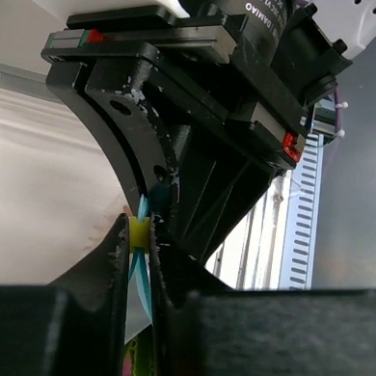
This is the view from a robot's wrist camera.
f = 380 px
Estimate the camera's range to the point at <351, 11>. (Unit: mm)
358
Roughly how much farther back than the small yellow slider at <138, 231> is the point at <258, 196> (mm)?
35
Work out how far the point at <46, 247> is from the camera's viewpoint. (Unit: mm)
400
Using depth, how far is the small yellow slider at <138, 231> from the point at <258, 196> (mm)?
62
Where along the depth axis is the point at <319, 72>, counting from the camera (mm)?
389
